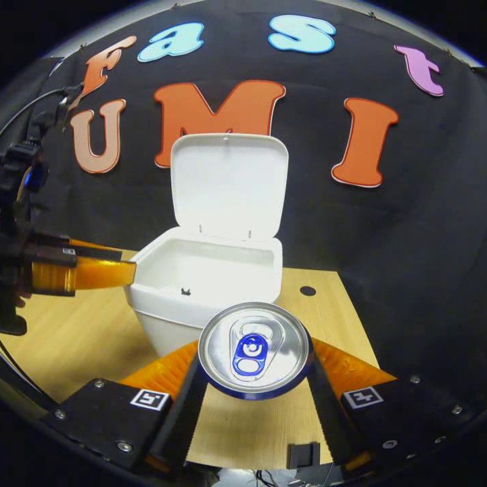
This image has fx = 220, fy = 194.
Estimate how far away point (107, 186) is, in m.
0.634
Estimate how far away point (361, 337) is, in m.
0.452
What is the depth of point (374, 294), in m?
0.694
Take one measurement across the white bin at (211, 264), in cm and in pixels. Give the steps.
Real size ≈ 21.3 cm
Edges: (152, 242), (281, 249)
Apparent size = sqrt((281 - 152)^2 + (249 - 242)^2) = 129 px
